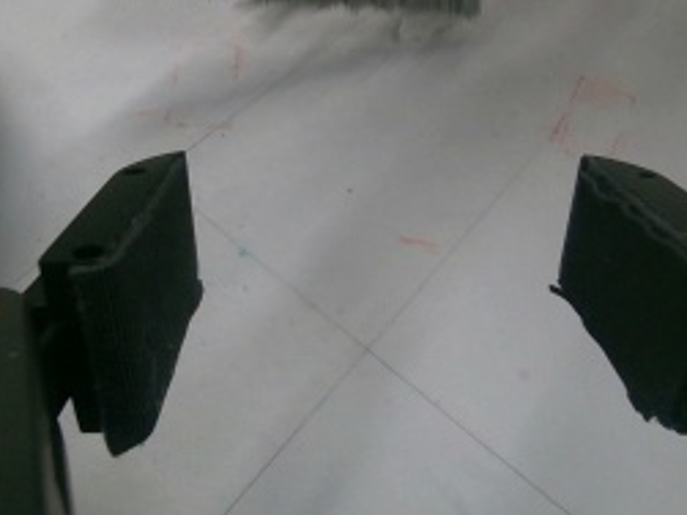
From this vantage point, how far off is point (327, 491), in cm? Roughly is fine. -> 16 centimetres.
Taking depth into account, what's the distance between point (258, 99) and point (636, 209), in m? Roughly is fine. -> 0.16 metres.
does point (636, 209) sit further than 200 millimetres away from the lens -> No.
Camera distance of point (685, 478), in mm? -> 169 millimetres.
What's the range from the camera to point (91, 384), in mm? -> 84 millimetres.
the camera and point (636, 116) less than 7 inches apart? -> No.
